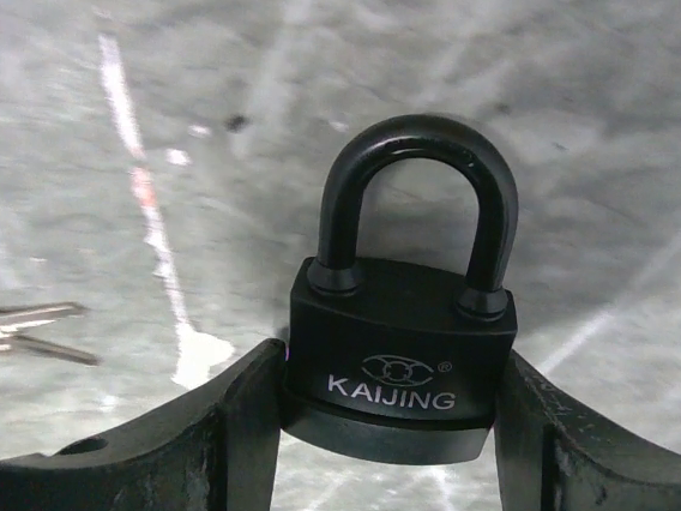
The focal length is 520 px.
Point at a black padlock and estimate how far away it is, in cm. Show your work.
Pixel: (403, 326)
Opposite edges: (296, 279), (512, 298)
Span in the image = sqrt((512 - 296)**2 + (298 - 279)**2) = 217 px
Actual span ~ 5.1 cm
Distance = focal length * actual span / span in the image = 520 * 5.1 / 217 = 12.2 cm
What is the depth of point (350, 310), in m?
0.116
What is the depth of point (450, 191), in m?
0.120
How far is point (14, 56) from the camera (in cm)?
9.6
